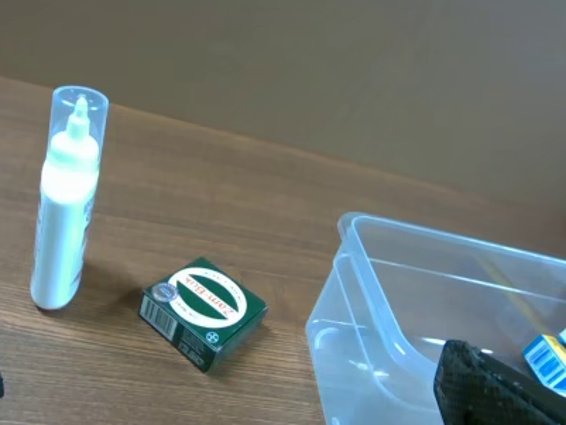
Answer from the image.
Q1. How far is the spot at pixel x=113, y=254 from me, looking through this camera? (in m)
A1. 0.343 metres

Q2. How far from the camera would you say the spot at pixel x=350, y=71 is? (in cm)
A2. 59.3 centimetres

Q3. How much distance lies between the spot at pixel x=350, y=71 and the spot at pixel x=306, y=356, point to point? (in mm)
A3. 389 millimetres

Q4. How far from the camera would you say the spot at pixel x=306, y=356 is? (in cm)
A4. 33.4 centimetres

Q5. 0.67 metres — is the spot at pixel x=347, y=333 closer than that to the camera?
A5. yes

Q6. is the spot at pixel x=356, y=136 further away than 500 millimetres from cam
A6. yes

